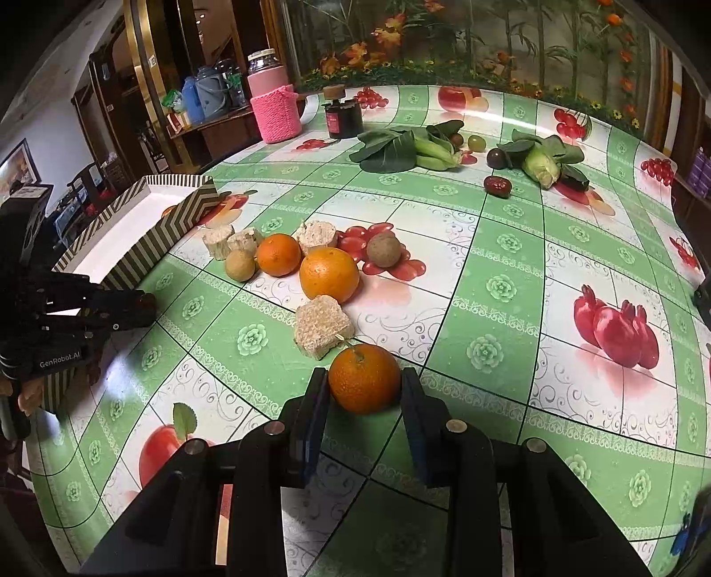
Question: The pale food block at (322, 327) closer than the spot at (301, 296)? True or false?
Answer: true

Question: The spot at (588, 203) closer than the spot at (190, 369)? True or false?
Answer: false

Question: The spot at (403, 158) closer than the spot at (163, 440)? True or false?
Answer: false

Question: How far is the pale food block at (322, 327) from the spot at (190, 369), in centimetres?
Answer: 9.3

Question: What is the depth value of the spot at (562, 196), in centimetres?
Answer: 22.3

